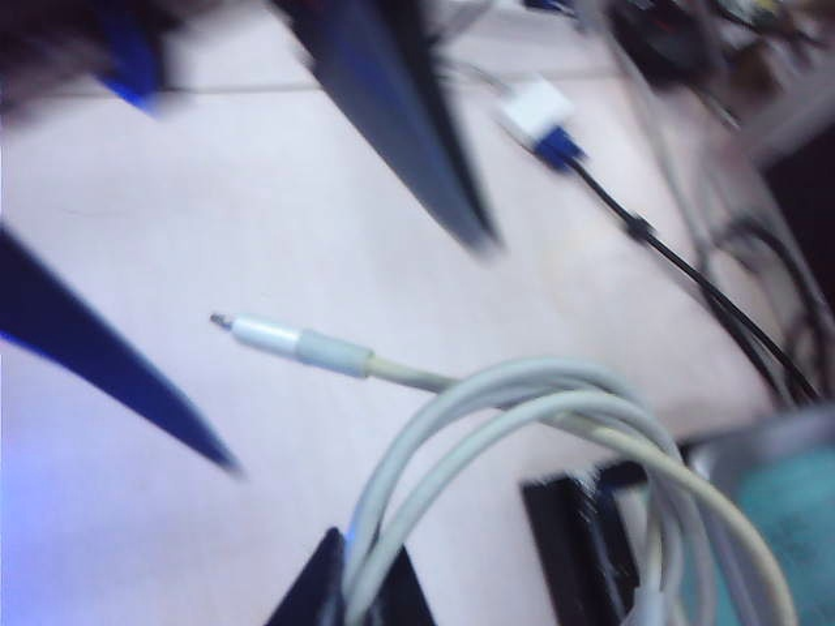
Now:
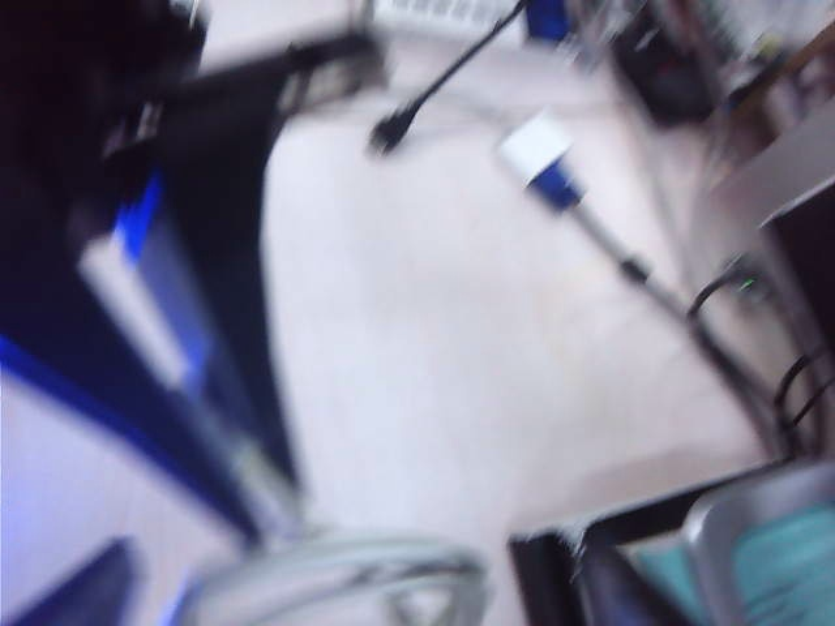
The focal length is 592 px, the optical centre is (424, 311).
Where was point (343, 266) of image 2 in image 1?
[351, 228]
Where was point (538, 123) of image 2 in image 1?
[538, 88]
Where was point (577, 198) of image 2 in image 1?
[579, 158]
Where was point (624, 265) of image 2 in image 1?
[629, 223]
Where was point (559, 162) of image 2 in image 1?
[560, 124]
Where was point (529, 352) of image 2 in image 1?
[535, 309]
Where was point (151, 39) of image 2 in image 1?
moved
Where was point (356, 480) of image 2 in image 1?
[369, 431]
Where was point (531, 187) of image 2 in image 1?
[534, 146]
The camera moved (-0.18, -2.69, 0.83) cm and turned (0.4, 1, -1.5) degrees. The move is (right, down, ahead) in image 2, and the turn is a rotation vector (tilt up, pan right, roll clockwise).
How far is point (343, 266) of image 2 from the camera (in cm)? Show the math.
In image 1: (351, 228)
Lens distortion: small
Without the rotation = (351, 228) rotated by (-0.4, -1, 1.5) degrees = (343, 230)
Disparity in y = 230 − 266 = -36 px
Pixels from centre = 230 − 311 = -81 px
Depth = (focal length × move down − pixels from centre × move ahead) / disparity = (592 × (-2.69) − (-81) × 0.83) / (-36) = (-1592.48 − (-67.23)) / (-36) = -1525.25 / (-36) = 42.4 cm
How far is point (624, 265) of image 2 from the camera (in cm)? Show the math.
In image 1: (629, 223)
Lens distortion: small
Without the rotation = (629, 223) rotated by (-0.4, -1, 1.5) degrees = (619, 233)
Disparity in y = 233 − 265 = -32 px
Pixels from centre = 233 − 311 = -78 px
Depth = (focal length × move down − pixels from centre × move ahead) / disparity = (592 × (-2.69) − (-78) × 0.83) / (-32) = (-1592.48 − (-64.74)) / (-32) = -1527.74 / (-32) = 47.7 cm
